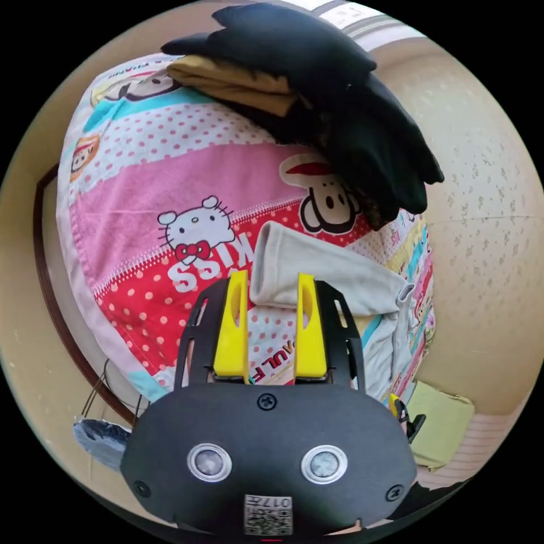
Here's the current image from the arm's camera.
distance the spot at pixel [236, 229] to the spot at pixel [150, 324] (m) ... 0.164
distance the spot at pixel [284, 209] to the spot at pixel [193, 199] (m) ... 0.140
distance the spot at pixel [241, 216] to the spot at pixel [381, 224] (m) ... 0.341
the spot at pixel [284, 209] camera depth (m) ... 0.245
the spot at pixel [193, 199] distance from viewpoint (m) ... 0.177
